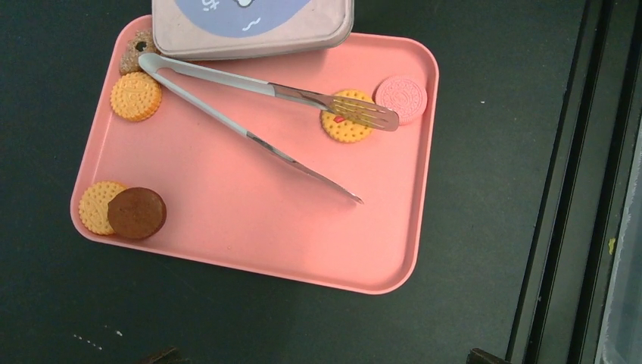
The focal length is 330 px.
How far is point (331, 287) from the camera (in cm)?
27.3
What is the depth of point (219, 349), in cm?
27.4
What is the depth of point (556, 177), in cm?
27.1
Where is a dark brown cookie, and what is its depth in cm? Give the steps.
Position in the image: (137, 210)
Edges: (107, 213), (166, 213)
Apparent span = 166 − 107 = 59 px
Physical span ≈ 4.7 cm
Depth = focal length × physical span ÷ apparent span = 330 × 4.7 ÷ 59 = 26.3 cm
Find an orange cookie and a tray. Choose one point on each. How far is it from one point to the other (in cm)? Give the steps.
Orange cookie: at (137, 95), depth ≈ 30.6 cm
Tray: at (260, 220), depth ≈ 28.6 cm
Difference in the image plane ≈ 16.5 cm
Depth difference = 30.6 − 28.6 = 2.0 cm
Distance = √(difference in the image plane² + depth difference²) = √(16.5² + 2.0²) = 16.6 cm
